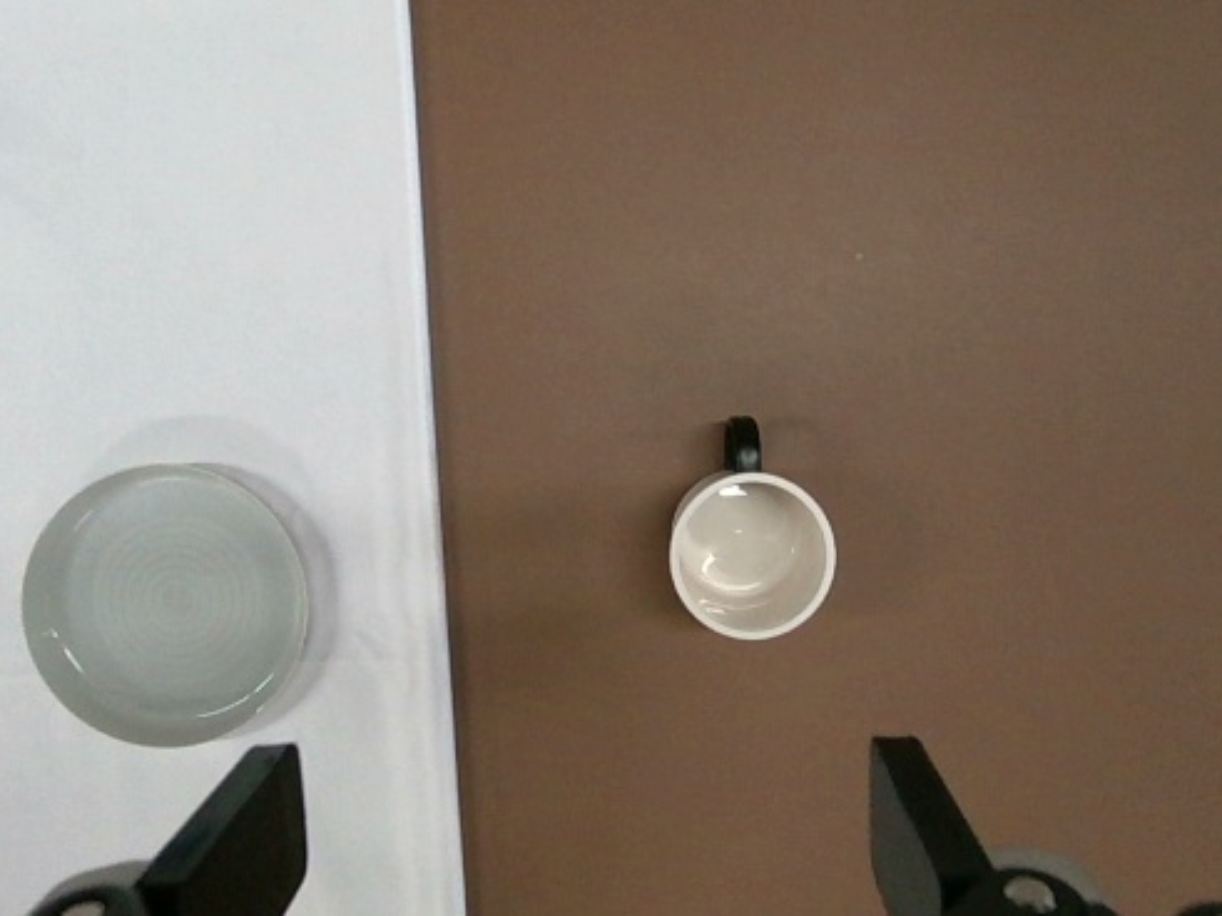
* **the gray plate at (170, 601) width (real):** 18 centimetres
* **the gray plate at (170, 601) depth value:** 63 centimetres
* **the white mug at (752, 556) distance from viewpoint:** 63 centimetres
